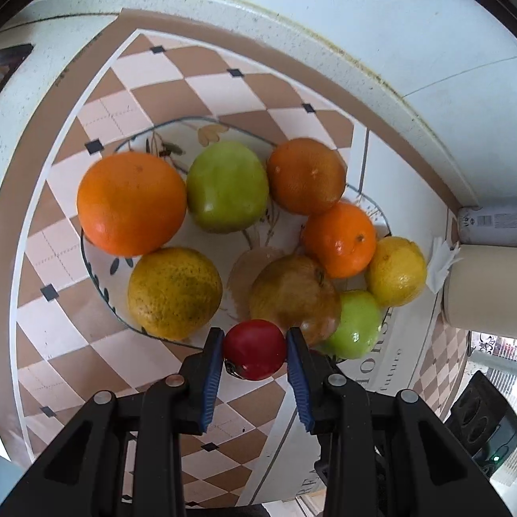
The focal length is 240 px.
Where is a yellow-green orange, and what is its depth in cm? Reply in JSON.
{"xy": [175, 292], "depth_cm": 11.5}
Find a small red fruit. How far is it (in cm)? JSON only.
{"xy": [254, 350], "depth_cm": 10.4}
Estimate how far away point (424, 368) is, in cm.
32.2
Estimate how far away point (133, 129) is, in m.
0.153
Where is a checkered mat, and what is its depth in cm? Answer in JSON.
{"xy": [53, 338], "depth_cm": 14.2}
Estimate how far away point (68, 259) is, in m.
0.145
